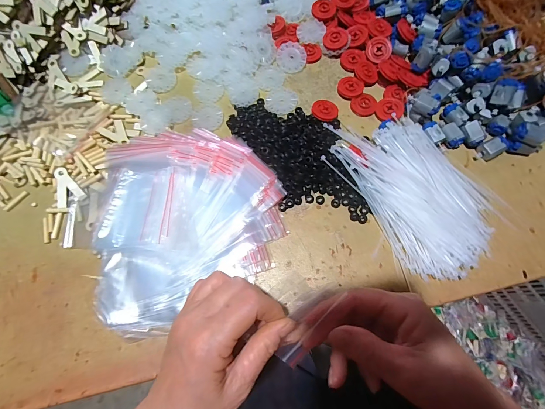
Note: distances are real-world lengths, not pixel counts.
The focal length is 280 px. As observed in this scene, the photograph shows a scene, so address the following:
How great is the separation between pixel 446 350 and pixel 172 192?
0.28 metres

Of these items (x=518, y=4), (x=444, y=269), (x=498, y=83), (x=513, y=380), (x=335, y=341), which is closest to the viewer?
(x=335, y=341)

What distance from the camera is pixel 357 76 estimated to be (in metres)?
0.35

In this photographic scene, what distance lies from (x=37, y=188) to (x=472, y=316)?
3.556 ft

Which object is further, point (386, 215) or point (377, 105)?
point (377, 105)

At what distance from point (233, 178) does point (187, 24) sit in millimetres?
239

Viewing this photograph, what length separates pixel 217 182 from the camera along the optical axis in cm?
31.0

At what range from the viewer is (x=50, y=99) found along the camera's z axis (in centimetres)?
35.7

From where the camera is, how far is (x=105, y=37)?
36.8 centimetres

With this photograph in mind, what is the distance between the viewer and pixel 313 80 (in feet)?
1.20

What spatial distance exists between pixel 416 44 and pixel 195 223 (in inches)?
13.72

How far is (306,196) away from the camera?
31.1 cm

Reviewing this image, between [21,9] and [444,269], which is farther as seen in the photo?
[21,9]

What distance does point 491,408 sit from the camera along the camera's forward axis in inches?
7.13

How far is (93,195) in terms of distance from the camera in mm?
319

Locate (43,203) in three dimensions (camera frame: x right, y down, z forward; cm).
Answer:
(-26.1, -0.1, 31.8)

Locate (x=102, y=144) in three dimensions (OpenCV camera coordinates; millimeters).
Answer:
(-204, -72, 334)

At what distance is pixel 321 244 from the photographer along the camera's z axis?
0.965 feet

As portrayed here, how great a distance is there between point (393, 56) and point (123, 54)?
35.6cm

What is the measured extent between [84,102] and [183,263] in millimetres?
253

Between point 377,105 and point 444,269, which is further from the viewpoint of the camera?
point 377,105

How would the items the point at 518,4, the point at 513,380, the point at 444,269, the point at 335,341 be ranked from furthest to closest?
1. the point at 513,380
2. the point at 518,4
3. the point at 444,269
4. the point at 335,341

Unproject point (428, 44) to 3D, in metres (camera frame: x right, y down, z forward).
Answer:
(0.190, -0.195, 0.338)
